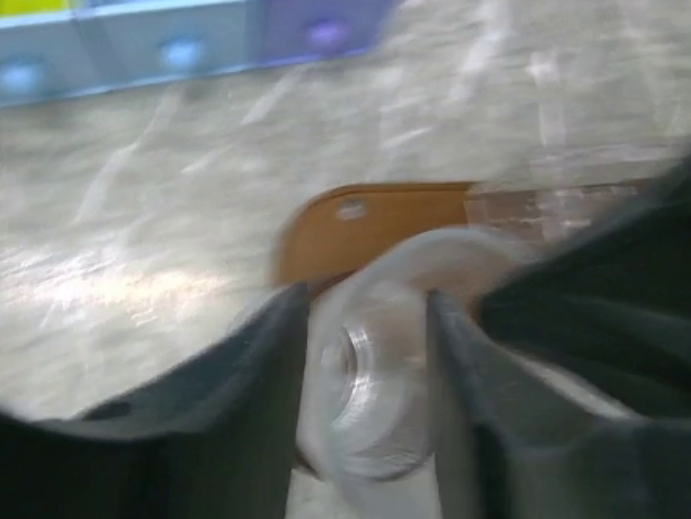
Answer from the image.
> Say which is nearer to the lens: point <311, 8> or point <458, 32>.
point <311, 8>
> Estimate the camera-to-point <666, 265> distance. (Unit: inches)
approx. 5.2 inches
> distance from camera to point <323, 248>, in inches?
approx. 12.6 inches
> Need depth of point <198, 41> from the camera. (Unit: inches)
approx. 12.3 inches
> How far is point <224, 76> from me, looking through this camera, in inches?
approx. 14.0 inches
